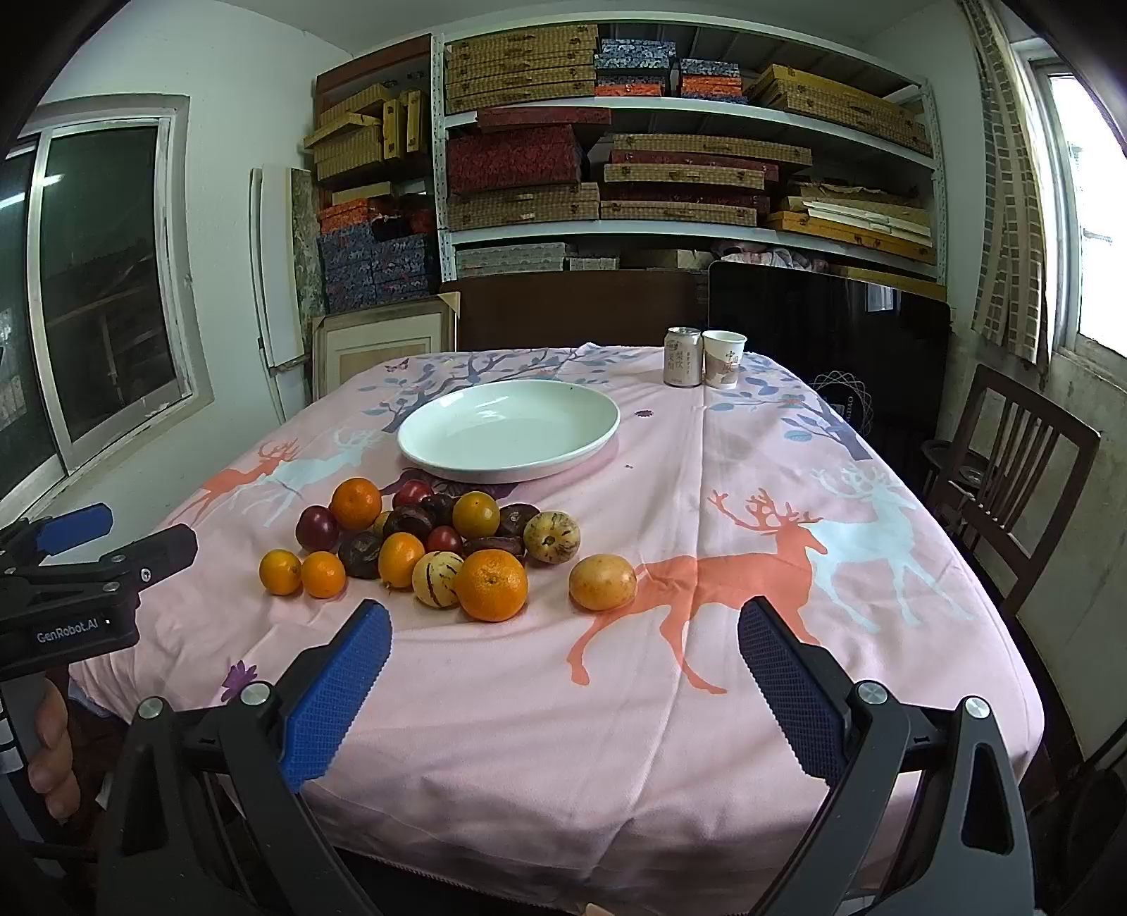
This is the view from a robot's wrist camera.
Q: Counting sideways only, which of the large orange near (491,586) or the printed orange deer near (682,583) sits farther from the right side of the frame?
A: The large orange.
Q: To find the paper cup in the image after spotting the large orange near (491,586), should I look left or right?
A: Right.
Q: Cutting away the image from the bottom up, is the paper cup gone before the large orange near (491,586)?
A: No.
